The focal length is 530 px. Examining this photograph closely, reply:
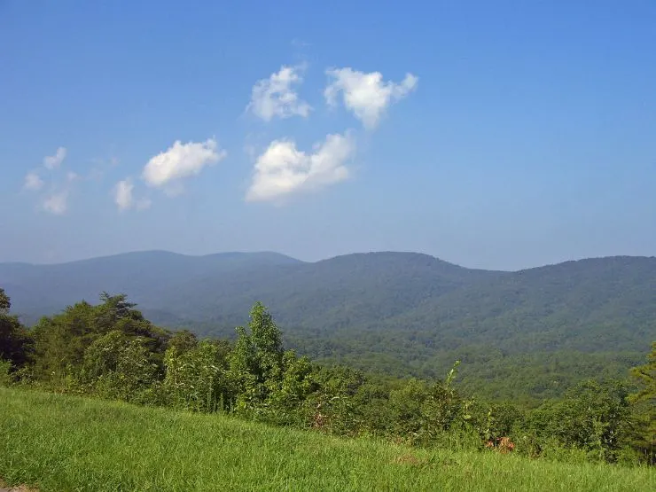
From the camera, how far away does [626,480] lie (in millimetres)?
5301

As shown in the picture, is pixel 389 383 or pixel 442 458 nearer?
pixel 442 458

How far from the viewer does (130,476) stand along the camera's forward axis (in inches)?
187

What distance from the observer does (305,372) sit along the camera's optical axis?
1962cm

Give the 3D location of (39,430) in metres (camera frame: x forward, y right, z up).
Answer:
(6.15, -3.34, -2.13)

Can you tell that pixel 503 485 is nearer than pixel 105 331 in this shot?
Yes

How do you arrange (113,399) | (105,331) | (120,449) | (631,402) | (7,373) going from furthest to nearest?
(105,331)
(631,402)
(7,373)
(113,399)
(120,449)

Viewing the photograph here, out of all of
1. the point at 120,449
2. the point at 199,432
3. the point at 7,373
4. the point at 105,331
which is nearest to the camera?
the point at 120,449

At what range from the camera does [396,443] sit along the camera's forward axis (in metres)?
6.89

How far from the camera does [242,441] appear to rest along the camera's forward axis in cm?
613

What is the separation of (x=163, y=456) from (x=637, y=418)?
107ft

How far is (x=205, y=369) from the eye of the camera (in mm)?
9352

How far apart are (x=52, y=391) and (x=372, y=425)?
6.50 meters

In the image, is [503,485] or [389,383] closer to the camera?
[503,485]

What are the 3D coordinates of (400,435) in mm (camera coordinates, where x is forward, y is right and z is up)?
(7484, 1018, -2672)

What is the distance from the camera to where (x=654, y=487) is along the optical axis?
16.8 ft

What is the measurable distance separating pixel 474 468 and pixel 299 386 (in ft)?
17.1

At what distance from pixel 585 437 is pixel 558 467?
8.31m

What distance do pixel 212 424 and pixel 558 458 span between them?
14.7 feet

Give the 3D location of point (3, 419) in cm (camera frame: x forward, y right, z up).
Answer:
(660, -403, -216)

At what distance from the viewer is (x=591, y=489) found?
16.0ft

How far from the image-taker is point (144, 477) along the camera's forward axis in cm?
475

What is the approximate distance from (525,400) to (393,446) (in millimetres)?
80994
